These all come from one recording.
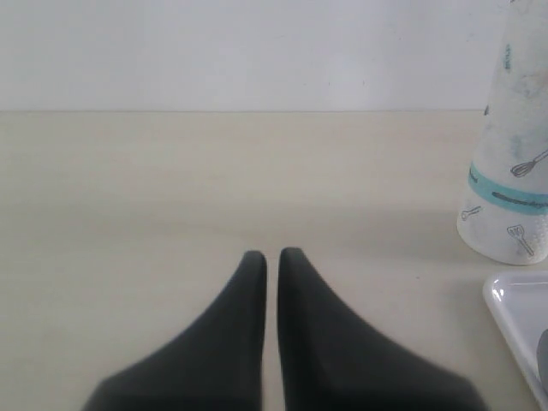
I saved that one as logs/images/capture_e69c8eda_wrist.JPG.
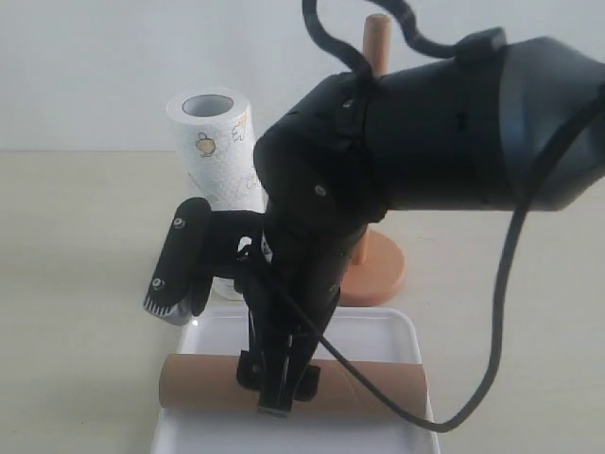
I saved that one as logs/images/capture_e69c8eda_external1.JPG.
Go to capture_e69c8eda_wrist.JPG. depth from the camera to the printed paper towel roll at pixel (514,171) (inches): 13
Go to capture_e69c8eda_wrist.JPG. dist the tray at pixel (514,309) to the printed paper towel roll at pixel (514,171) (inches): 4
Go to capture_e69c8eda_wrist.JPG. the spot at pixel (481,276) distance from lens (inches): 15
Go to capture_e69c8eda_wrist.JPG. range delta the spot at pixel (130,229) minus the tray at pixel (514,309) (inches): 4
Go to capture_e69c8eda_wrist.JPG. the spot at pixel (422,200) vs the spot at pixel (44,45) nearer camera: spot at pixel (422,200)
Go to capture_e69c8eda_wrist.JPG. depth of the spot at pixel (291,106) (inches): 26
